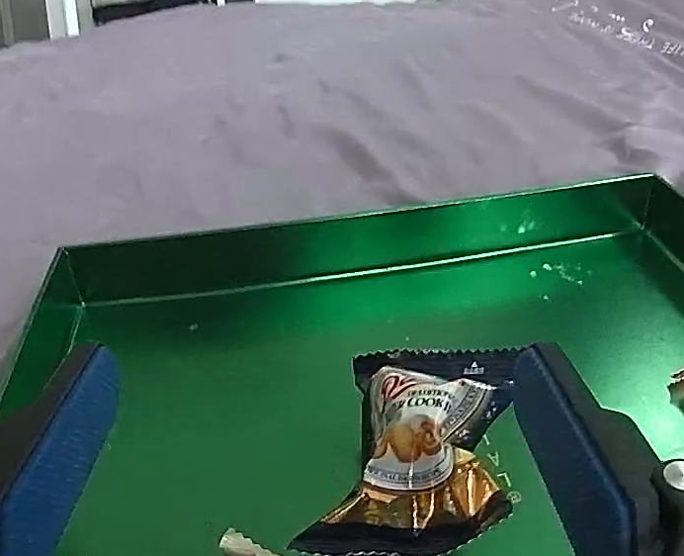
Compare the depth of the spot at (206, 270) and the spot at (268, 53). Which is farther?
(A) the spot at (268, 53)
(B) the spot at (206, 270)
A
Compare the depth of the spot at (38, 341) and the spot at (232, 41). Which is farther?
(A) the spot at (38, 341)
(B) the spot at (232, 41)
B
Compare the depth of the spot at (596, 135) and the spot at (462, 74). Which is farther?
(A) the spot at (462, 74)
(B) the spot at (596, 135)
A
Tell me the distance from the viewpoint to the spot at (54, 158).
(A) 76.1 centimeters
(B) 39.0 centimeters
B
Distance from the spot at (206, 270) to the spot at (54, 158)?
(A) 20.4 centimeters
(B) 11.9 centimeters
A
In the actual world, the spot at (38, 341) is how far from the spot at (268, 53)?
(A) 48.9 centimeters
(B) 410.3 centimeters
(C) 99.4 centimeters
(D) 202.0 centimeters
A
